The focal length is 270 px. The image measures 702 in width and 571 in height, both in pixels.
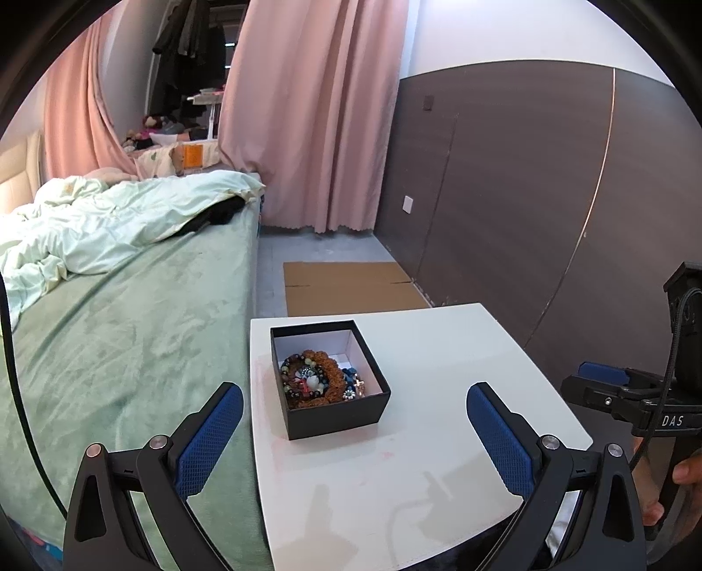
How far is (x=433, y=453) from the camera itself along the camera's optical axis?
10.12 inches

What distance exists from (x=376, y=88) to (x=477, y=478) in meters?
1.812

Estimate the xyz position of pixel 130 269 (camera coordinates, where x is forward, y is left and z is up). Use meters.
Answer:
(0.448, 0.499, 0.081)

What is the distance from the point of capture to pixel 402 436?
273mm

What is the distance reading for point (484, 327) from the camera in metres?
0.452

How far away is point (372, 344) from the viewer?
39.1 cm

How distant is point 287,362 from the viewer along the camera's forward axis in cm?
29.7

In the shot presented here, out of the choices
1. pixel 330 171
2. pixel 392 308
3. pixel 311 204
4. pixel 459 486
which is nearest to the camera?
pixel 459 486

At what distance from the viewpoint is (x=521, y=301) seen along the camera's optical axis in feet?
2.506

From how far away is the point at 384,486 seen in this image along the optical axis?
221mm

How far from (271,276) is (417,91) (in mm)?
1350

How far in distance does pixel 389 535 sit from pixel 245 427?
0.185 meters

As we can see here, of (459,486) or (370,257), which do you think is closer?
(459,486)

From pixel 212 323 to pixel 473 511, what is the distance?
0.422 metres

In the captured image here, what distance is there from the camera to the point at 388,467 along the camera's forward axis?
9.43 inches

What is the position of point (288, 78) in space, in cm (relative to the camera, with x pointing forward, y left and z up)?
(110.4, 36.6, 129.0)

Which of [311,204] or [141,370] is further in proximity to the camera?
[311,204]
